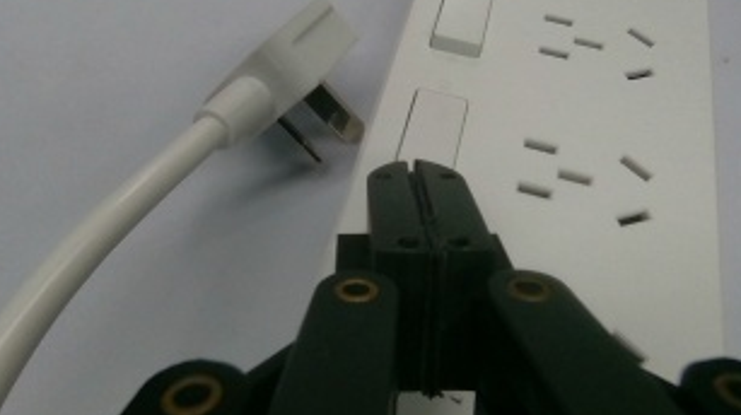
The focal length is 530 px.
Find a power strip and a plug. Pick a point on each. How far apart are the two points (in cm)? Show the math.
Power strip: pixel (546, 92), depth ≈ 13.7 cm
Plug: pixel (276, 80), depth ≈ 12.4 cm
Difference across the image ≈ 6.9 cm
Depth difference = 13.7 − 12.4 = 1.3 cm
Distance = √(difference across the image² + depth difference²) = √(6.9² + 1.3²) = 7.0 cm
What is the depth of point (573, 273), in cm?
11.4
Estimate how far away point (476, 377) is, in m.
0.079
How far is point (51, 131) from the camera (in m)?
0.158
